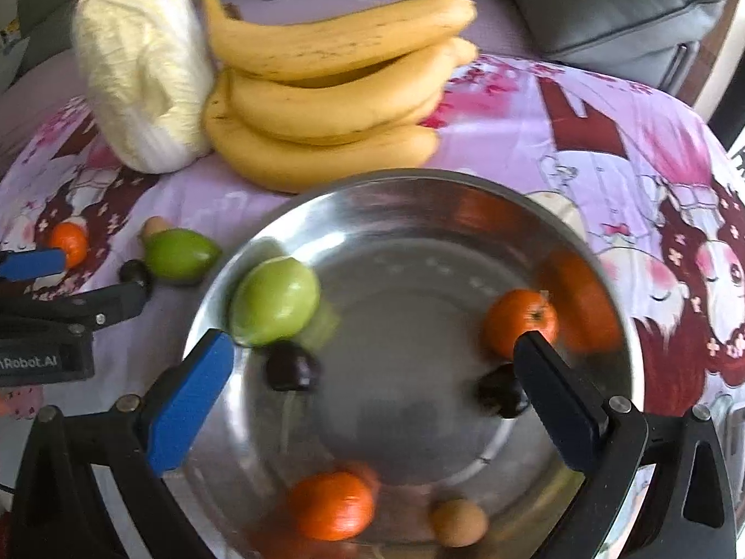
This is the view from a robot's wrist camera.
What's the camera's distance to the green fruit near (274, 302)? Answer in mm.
approx. 158 mm
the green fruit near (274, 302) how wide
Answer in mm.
approx. 40 mm
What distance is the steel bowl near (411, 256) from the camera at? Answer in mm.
approx. 201 mm
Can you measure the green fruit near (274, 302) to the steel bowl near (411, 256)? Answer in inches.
approx. 3.4 in
